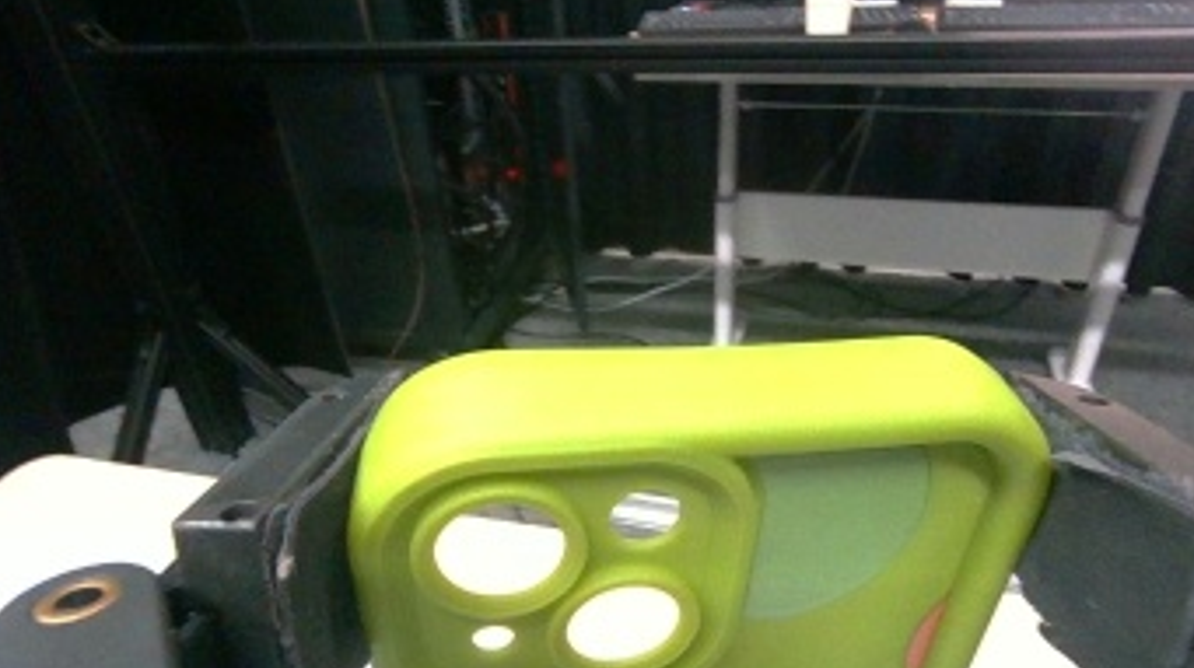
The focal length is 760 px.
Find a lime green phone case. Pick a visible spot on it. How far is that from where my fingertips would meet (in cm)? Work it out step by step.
Where the fingertips would meet: pixel (681, 419), depth ≈ 11.2 cm
Lime green phone case: pixel (688, 540), depth ≈ 7.8 cm
Forward = object depth − fingertip depth = 7.8 − 11.2 = -3.4 cm
Right of the fingertips ≈ -0.2 cm
Down from the fingertips ≈ 1.0 cm
Total distance = √(forward² + right² + down²) = √((-3.4)² + (-0.2)² + 1.0²) = 3.5 cm
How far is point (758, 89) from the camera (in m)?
1.639
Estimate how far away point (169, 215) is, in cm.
137.5
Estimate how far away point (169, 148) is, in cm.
136.7
